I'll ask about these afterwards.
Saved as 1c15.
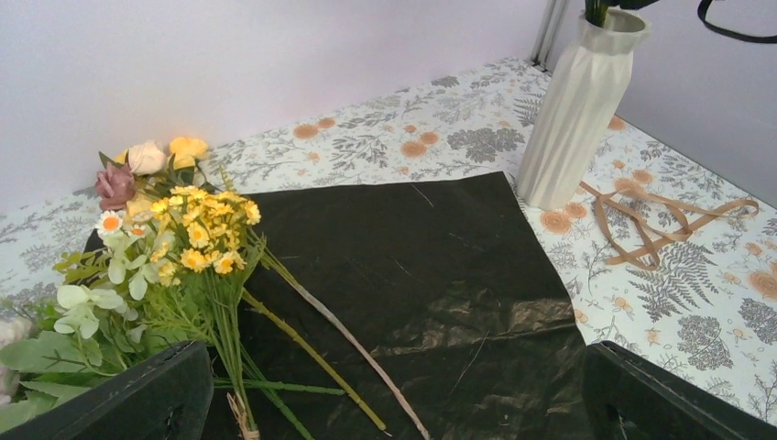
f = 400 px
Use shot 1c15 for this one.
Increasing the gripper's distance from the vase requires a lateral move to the left.
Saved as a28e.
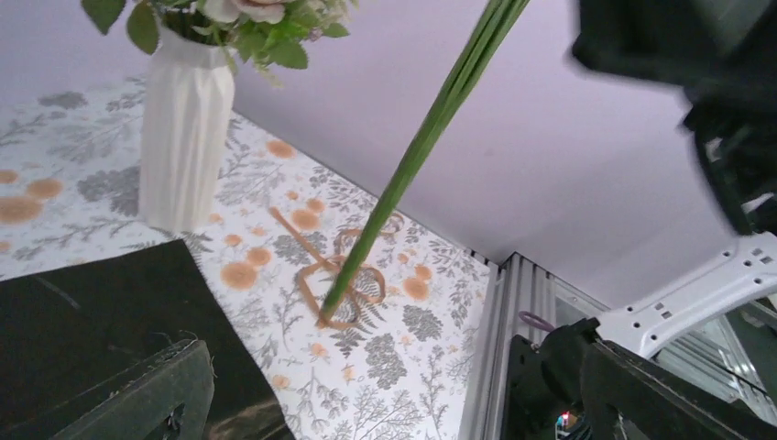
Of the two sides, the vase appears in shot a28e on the left.
